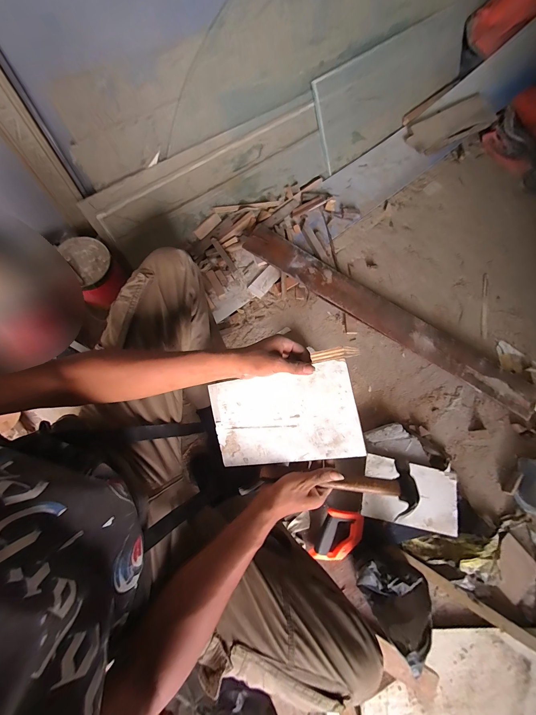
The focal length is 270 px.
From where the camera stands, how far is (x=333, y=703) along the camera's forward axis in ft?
1.252

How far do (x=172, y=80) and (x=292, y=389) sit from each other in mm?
849

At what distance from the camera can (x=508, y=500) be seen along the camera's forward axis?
2.582ft

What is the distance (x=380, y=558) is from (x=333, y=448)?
0.428m

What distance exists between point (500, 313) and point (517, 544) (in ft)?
2.425

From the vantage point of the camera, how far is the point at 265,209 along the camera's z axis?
1001mm

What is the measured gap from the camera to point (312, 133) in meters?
1.012

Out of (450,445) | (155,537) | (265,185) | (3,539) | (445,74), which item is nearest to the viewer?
(3,539)

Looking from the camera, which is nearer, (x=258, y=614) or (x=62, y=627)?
(x=62, y=627)

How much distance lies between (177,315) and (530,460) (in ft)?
3.515

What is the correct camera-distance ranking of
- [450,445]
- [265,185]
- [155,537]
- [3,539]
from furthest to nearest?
[265,185] → [450,445] → [155,537] → [3,539]

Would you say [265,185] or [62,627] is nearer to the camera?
[62,627]

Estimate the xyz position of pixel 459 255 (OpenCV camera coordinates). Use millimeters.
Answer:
(748, -396, 1060)

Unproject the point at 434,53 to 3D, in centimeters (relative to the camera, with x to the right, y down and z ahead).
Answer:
(71.1, -129.8, 116.4)

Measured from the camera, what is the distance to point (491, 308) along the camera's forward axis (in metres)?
0.998

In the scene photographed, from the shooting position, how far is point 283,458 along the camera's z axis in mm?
447

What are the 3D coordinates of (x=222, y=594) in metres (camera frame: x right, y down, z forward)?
(-0.061, 0.317, 0.364)

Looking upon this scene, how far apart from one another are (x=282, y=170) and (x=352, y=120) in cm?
38.1

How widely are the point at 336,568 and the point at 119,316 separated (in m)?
0.767

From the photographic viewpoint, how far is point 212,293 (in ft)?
2.947

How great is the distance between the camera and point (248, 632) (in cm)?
39.5

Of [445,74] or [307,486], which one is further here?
[445,74]

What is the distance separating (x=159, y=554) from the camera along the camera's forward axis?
0.394m
